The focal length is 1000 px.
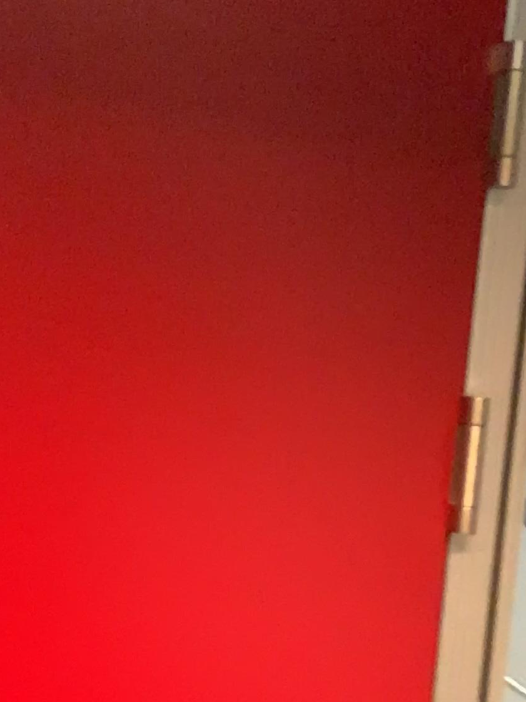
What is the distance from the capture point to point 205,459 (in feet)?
2.57

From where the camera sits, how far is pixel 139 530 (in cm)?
77

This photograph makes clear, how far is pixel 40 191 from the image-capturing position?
71 centimetres

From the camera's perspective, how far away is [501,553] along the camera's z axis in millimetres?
894

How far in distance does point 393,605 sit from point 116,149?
45 cm

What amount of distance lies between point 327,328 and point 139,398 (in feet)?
0.54

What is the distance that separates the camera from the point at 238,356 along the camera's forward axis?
784 mm

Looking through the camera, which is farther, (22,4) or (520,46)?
(520,46)

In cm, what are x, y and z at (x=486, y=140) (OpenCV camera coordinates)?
(19, -18, 84)

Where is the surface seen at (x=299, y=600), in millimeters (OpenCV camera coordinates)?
(30, 207, 827)

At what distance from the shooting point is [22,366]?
0.72 metres

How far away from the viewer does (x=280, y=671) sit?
83 centimetres

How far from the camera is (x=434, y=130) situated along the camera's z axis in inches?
32.5

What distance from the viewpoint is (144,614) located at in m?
0.78

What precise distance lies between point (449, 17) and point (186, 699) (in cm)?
59

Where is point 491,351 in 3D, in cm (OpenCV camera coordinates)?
(20, 0, 87)

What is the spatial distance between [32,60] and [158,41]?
9 centimetres

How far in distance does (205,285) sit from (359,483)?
0.71 feet

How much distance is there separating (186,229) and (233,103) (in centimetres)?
10
